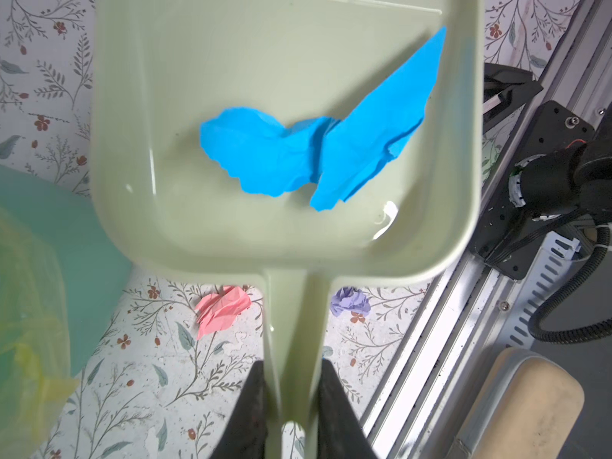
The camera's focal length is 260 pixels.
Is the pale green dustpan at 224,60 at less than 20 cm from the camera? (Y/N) Y
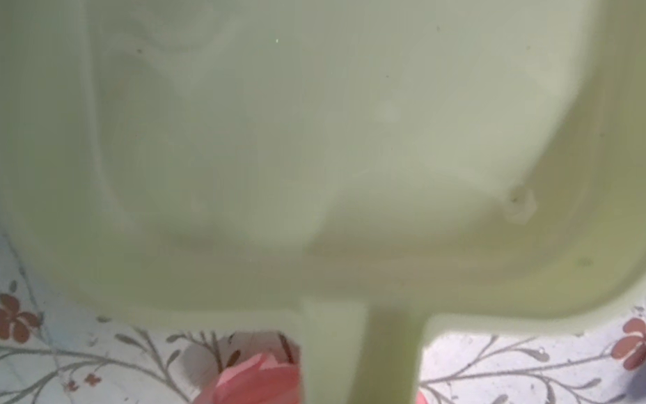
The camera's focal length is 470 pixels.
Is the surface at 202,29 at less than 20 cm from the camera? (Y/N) Y
